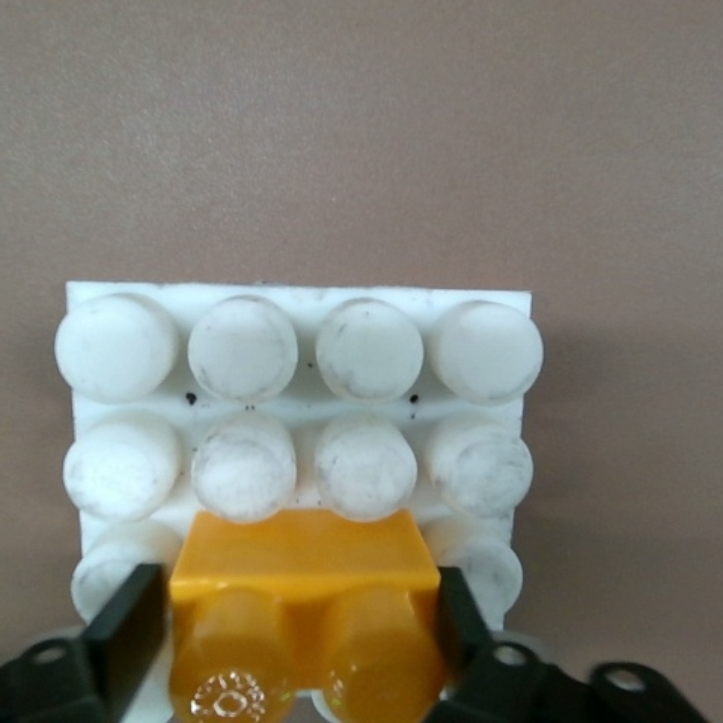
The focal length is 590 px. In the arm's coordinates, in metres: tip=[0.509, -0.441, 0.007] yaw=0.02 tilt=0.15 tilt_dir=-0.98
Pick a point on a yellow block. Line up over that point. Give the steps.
Yellow block: at (302, 595)
Spot straight below the gripper: (297, 588)
Gap right in the picture ≈ 0.000 m
Gap up in the picture ≈ 0.016 m
Picture right, in the arm's axes = (cos(yaw), sin(yaw)) = (cos(0.02), sin(0.02)) = (1.000, 0.020)
Picture up, in the arm's axes = (-sin(yaw), cos(yaw)) = (-0.020, 1.000)
Move = gap right × picture right + gap up × picture up = 0.000 × (1.000, 0.020) + 0.016 × (-0.020, 1.000) = (0.000, 0.016) m
Target = tip + move = (0.509, -0.441) + (0.000, 0.016) = (0.509, -0.425) m
Length of the move = √(0.000² + 0.016²) = 0.016 m
Lined up before moving (within 0.02 m)? 0.016 < 0.02, so yes
